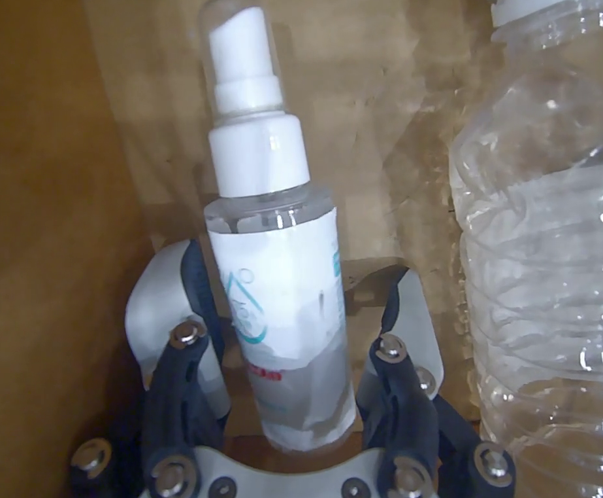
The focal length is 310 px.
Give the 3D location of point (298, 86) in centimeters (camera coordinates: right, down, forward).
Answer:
(-0.1, -6.3, 12.4)

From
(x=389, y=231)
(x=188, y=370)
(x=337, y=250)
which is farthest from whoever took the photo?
(x=389, y=231)

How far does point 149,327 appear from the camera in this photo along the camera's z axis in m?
0.09

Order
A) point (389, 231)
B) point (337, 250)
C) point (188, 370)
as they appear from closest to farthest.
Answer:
point (188, 370) < point (337, 250) < point (389, 231)

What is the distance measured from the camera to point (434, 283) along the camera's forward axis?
0.477 feet

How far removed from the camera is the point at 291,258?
9.6 cm

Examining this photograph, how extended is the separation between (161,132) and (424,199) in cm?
11.2

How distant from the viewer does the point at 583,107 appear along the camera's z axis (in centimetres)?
9.8

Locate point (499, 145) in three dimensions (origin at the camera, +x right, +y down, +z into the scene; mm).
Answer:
(66, -35, 106)

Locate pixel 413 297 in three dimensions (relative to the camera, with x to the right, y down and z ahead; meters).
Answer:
(0.043, 0.018, 0.119)

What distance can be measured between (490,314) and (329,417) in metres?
0.07

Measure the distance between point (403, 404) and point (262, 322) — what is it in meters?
0.05

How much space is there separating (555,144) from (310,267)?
0.09 m

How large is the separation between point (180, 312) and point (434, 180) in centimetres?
11.1

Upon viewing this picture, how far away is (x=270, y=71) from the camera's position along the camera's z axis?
94 millimetres

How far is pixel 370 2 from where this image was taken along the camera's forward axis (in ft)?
0.38

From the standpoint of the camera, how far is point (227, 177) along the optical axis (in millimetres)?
95

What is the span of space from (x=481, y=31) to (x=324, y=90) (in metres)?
0.06

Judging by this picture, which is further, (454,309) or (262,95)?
(454,309)

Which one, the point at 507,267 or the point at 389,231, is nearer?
the point at 507,267

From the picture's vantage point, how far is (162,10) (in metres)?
0.12

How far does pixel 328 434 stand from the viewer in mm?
120

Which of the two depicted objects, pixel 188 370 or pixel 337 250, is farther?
pixel 337 250
